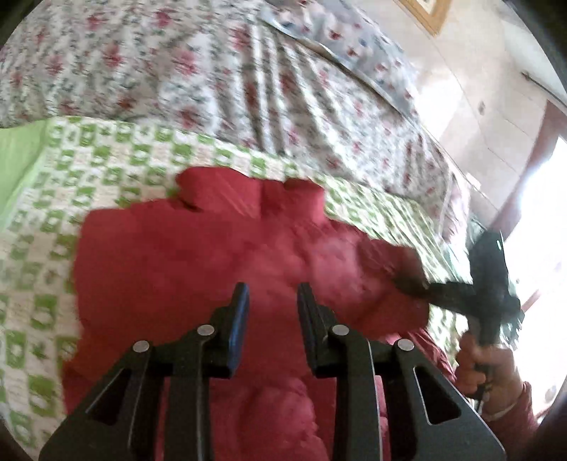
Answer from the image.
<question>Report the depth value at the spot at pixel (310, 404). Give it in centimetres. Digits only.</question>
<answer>16.9</answer>
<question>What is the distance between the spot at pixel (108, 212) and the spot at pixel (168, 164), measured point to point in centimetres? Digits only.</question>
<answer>16.8</answer>
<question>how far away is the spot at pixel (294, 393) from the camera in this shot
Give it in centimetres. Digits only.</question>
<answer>17.1</answer>
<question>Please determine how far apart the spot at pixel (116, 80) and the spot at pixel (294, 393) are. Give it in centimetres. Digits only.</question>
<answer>53.3</answer>
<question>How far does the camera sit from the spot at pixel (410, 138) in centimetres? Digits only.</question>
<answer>62.7</answer>
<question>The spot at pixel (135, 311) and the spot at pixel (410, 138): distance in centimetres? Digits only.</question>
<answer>88.0</answer>
